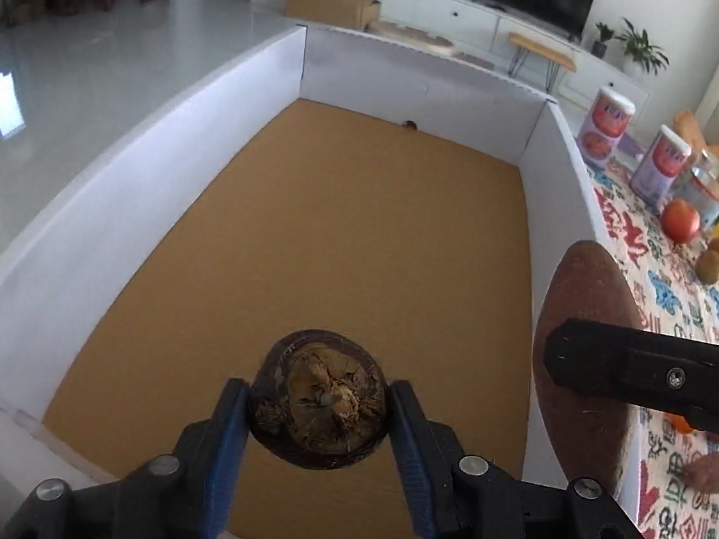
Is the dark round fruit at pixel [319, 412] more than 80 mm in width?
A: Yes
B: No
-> B
